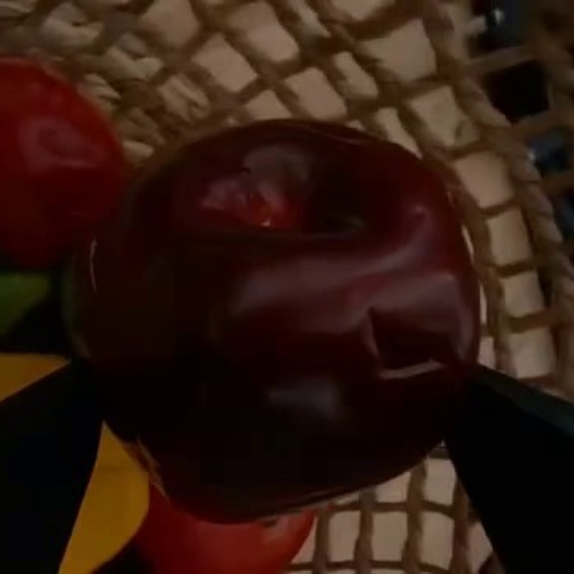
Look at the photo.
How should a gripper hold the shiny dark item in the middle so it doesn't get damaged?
Gently, from both sides
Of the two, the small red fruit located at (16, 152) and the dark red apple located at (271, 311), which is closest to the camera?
the dark red apple
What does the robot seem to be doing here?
Grasping an apple
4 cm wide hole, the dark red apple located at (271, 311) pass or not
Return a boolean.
false
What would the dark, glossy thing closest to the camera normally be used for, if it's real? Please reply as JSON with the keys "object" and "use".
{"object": "apple", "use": "eating"}
